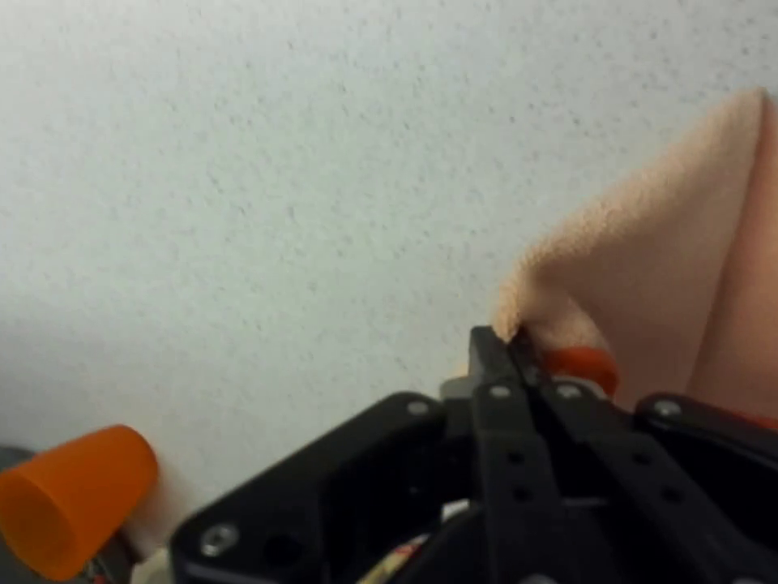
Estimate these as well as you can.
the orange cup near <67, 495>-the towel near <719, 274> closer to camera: towel
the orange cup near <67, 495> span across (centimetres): 6.9
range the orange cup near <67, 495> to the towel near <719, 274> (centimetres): 36.5
